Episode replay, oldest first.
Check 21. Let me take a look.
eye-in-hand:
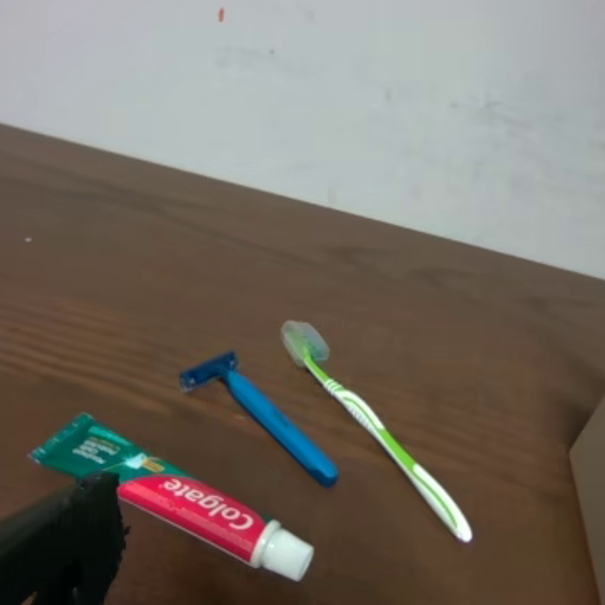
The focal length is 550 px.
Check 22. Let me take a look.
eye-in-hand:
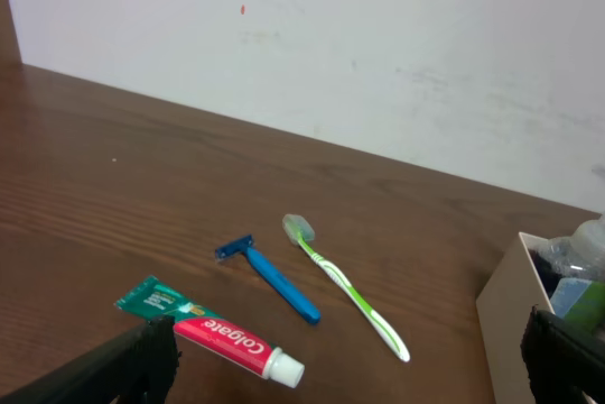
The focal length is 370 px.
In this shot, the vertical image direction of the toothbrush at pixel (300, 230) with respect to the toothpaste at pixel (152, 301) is up.
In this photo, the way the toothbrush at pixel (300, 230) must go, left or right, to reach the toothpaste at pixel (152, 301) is left.
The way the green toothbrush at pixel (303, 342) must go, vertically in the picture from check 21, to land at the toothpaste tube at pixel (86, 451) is down.
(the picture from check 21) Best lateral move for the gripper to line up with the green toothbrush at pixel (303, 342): left.
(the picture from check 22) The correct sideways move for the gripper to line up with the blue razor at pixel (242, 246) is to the left.
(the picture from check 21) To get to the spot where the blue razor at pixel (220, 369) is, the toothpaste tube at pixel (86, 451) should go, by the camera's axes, 4.8 cm right, 3.3 cm up and 7.3 cm forward.
